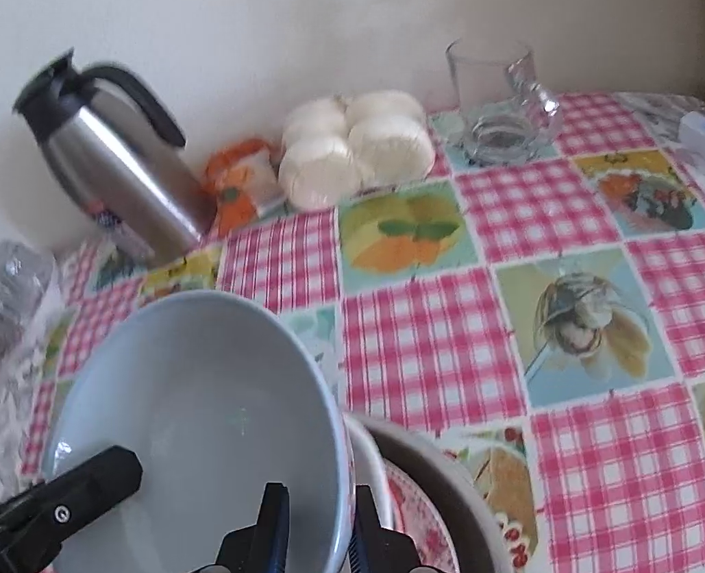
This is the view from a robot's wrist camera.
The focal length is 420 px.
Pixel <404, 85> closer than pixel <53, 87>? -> No
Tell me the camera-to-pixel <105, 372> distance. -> Roughly 13.0 cm.
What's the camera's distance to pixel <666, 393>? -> Around 22.0 cm.
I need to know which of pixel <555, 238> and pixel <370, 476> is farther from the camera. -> Pixel <555, 238> is the farther one.
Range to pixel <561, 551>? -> The camera is 18.6 cm from pixel <561, 551>.
